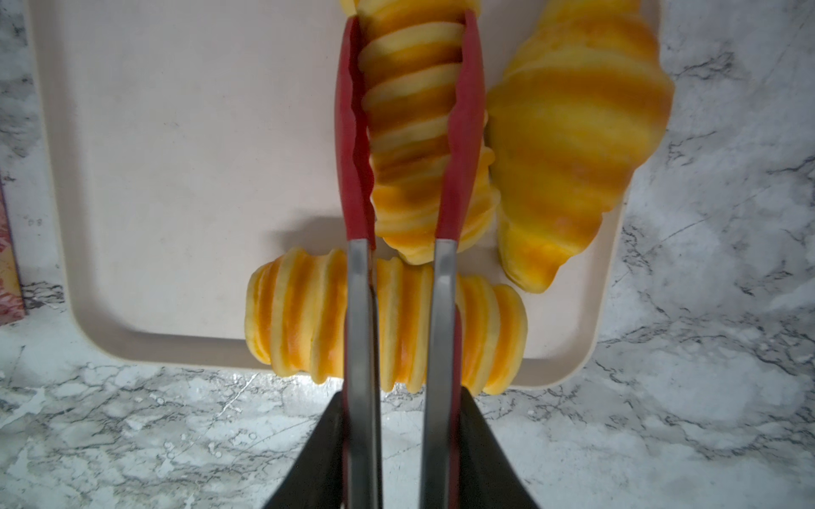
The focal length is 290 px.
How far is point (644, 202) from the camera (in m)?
0.170
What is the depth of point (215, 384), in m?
0.188
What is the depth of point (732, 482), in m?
0.209
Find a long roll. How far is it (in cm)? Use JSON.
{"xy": [414, 110], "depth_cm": 11.3}
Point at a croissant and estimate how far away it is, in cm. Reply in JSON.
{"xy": [573, 132], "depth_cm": 11.5}
